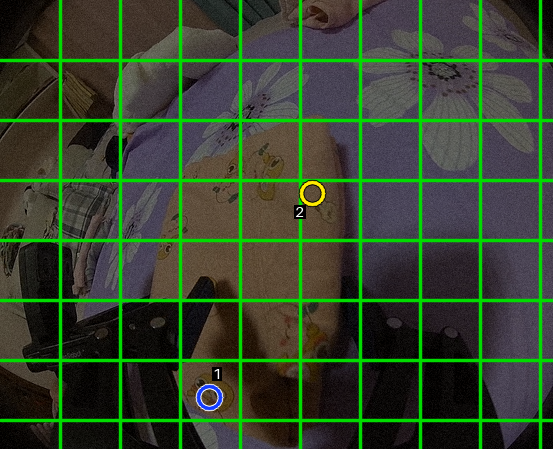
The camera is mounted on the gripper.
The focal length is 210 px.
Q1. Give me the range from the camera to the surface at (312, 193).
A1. 10.8 cm.

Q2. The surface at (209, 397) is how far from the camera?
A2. 9.4 cm.

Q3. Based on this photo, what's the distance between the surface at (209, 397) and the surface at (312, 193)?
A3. 13.7 cm.

